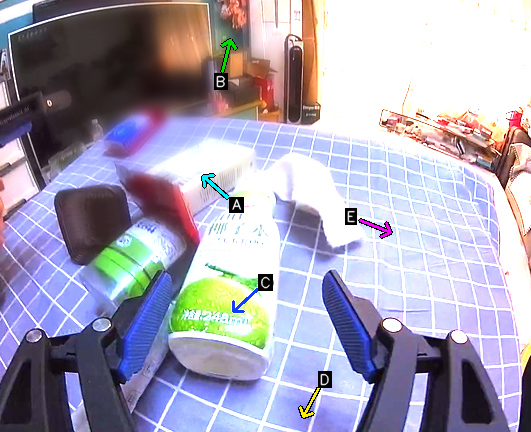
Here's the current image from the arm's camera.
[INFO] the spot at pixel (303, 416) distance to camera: 0.11 m
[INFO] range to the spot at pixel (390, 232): 0.22 m
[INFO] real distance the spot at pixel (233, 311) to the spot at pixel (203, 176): 0.16 m
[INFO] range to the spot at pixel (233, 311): 0.10 m
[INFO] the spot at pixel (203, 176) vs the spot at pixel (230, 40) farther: The spot at pixel (230, 40)
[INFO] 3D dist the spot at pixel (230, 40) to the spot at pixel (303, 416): 2.58 m
